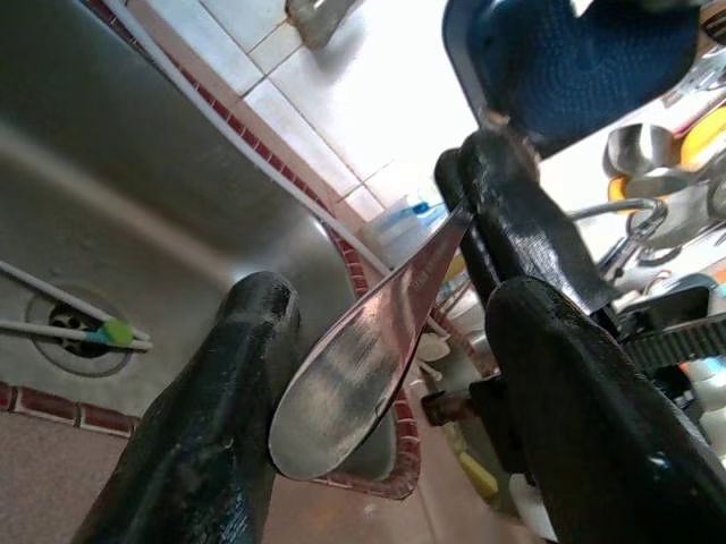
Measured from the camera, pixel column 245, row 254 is 51.4 cm away.
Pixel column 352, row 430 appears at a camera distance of 8.4 cm.
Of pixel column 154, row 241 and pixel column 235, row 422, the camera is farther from pixel column 154, row 241.
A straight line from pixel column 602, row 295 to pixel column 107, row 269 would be 40.9 cm long.
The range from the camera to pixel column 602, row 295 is 13.2 cm.
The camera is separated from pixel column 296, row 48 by 46.4 cm.
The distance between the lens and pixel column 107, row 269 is 40.7 cm.
